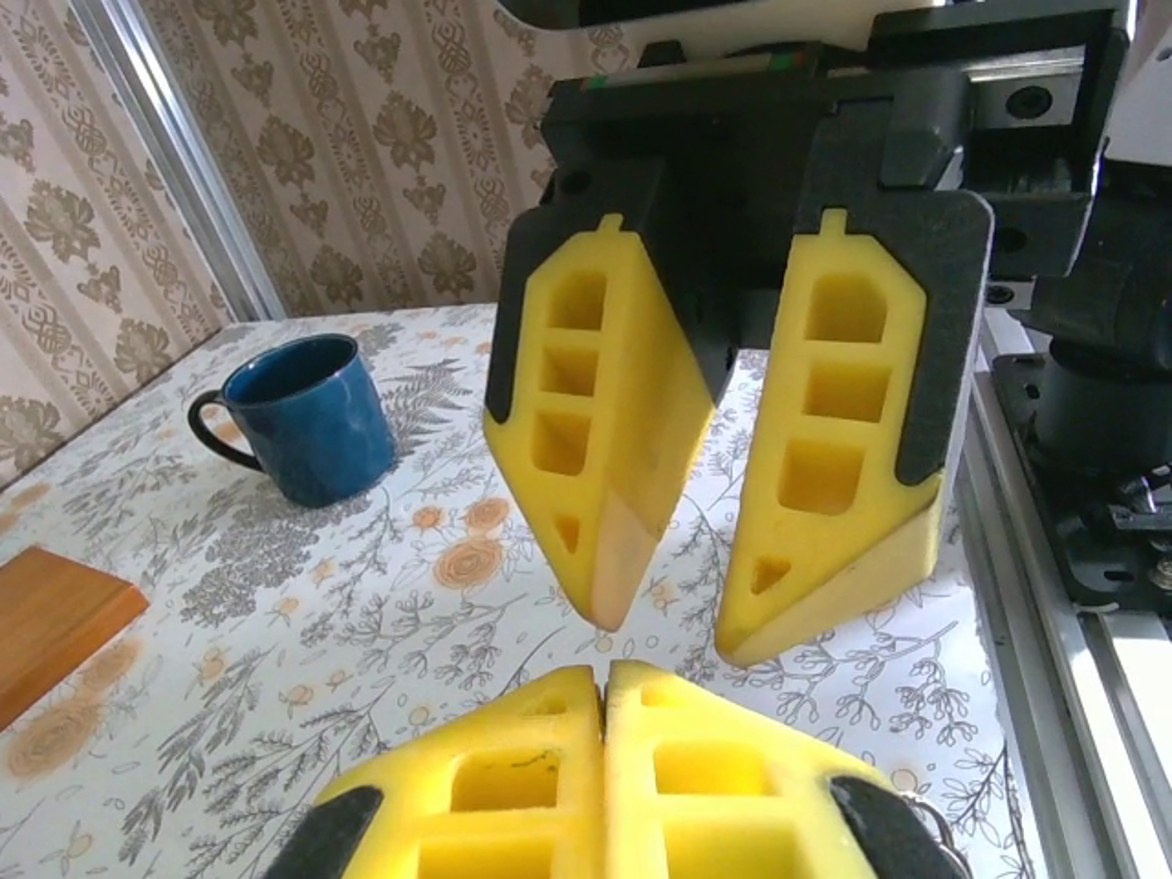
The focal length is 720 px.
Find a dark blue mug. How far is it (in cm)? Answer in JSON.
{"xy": [303, 401], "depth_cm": 42.2}
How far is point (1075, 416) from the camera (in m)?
0.33
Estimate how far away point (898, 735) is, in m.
0.27
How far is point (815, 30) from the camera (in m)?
0.12
